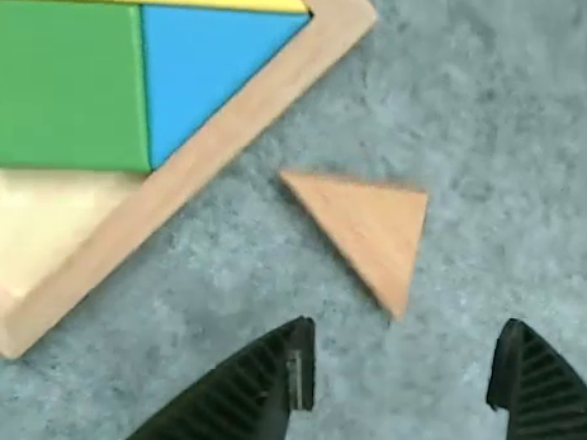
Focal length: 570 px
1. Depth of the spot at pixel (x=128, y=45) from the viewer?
roughly 0.124 m
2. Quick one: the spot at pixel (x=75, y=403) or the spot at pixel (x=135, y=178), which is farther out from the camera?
the spot at pixel (x=75, y=403)
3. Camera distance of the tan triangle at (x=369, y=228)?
roughly 0.132 m
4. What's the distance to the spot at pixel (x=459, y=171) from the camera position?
roughly 0.137 m
